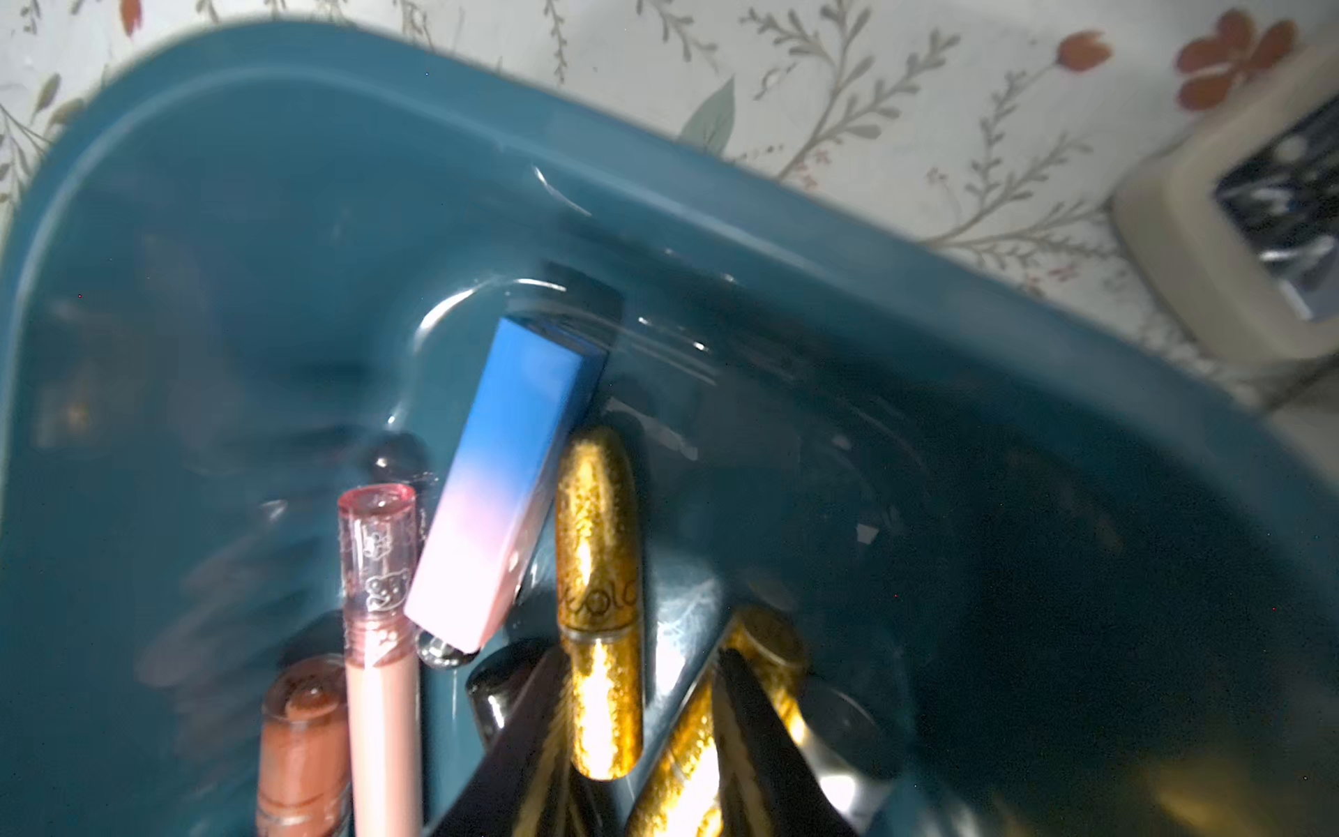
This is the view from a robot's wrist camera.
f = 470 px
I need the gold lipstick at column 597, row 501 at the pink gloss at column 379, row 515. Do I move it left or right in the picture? Left
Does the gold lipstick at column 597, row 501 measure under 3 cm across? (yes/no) Yes
